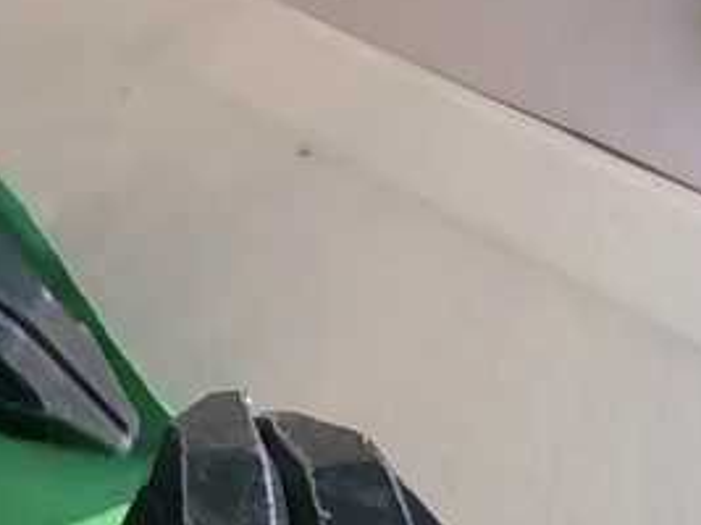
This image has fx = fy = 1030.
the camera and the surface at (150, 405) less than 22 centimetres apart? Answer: Yes.
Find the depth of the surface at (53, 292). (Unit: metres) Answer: Approx. 0.171 metres.
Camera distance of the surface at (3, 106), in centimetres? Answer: Approx. 23.1 centimetres.
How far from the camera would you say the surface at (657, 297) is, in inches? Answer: Approx. 8.6 inches.
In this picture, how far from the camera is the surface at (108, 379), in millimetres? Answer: Approx. 174 millimetres.
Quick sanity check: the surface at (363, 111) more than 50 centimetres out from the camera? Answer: No.
